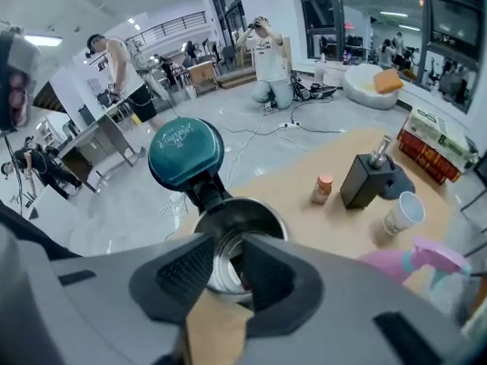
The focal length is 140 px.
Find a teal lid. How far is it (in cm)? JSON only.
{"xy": [185, 148], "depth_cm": 13.6}
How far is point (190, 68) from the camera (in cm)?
283.4
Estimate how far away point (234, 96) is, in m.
2.605
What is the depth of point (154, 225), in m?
0.988
